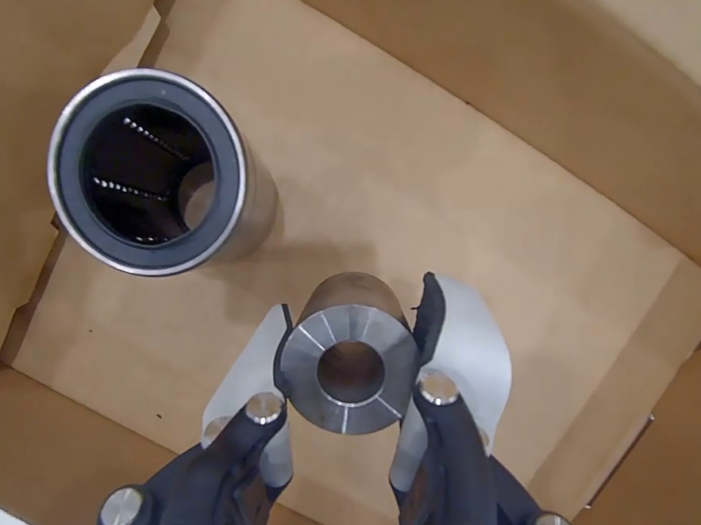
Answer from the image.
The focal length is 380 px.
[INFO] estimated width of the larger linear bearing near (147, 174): 5.1cm.
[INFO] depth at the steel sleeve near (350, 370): 10.8cm.
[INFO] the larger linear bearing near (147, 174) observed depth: 12.9cm.
